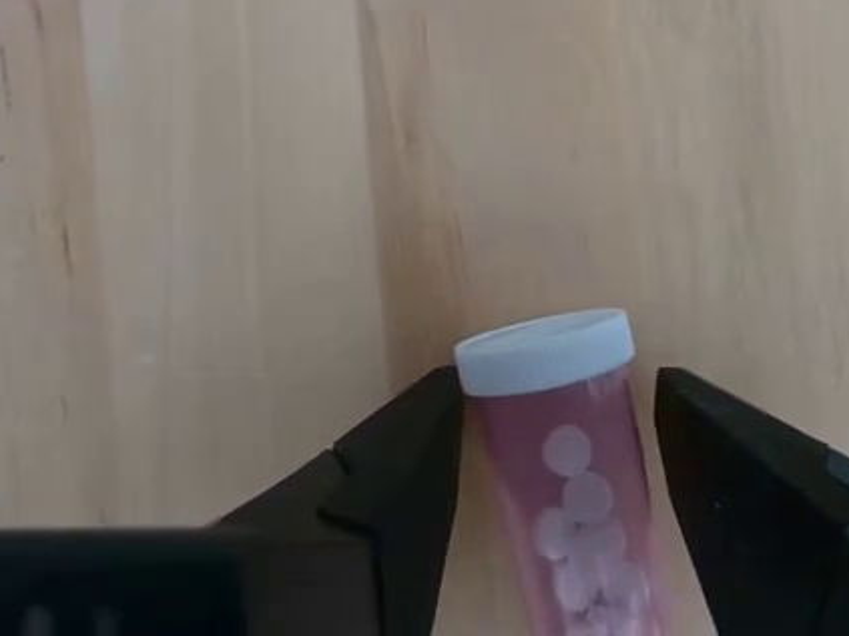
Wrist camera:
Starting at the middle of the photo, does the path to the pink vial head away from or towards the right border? Towards
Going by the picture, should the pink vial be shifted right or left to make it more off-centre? Right
